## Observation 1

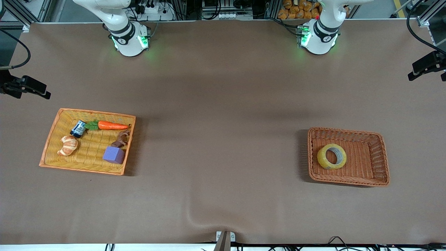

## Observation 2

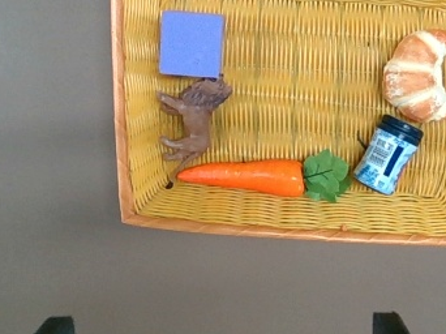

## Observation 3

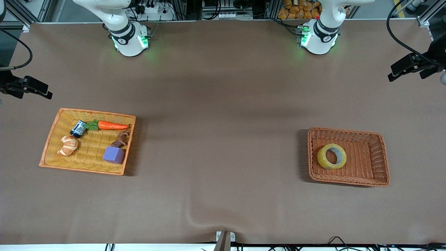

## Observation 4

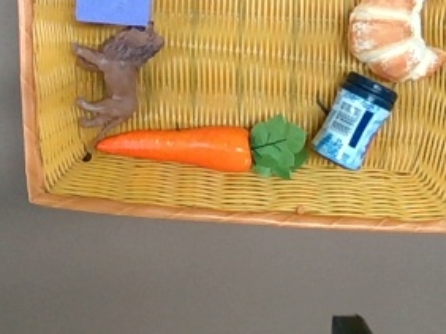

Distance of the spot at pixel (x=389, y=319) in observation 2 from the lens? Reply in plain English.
I'd estimate 14.1 cm.

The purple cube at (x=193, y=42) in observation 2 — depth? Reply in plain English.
That's 49.0 cm.

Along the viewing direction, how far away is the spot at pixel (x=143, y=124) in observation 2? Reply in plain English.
The spot at pixel (x=143, y=124) in observation 2 sits about 54.1 cm away.

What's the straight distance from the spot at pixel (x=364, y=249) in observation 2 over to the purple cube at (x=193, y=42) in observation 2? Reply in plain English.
Just about 30.9 cm.

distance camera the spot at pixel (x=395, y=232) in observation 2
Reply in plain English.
The camera is 52.7 cm from the spot at pixel (x=395, y=232) in observation 2.

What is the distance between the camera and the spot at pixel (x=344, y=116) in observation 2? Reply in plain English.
Looks like 55.5 cm.

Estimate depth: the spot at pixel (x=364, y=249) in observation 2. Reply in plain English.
About 58.9 cm.

